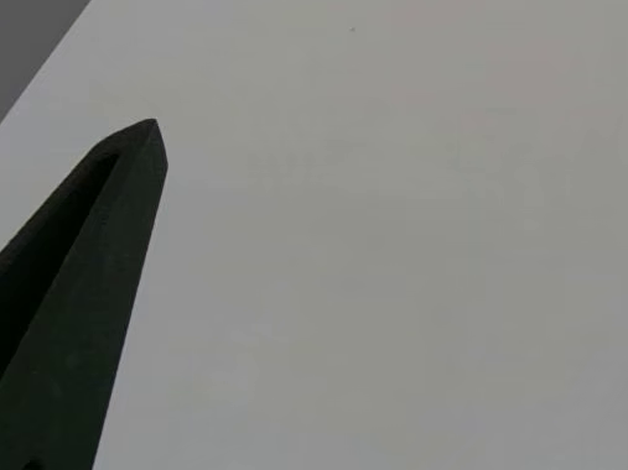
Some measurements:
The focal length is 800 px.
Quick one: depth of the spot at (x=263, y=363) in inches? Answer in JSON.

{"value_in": 13.6}

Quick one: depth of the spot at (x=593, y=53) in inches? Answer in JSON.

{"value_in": 19.8}

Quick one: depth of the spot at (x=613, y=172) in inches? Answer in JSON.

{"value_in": 16.5}

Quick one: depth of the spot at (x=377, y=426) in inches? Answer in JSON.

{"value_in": 12.6}

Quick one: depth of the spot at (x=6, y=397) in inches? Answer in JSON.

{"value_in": 3.1}

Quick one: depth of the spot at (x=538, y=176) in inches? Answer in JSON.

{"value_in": 16.6}

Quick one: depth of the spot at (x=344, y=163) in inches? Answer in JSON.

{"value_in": 17.1}

